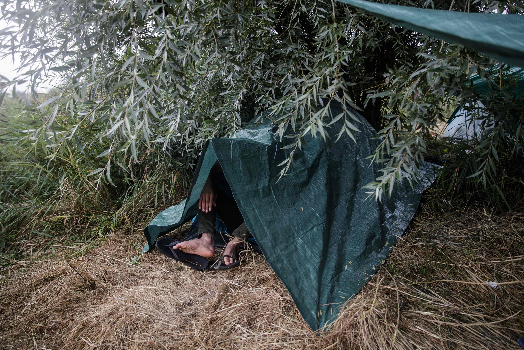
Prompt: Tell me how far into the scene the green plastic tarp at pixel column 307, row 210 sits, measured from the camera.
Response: Approx. 236.5 cm

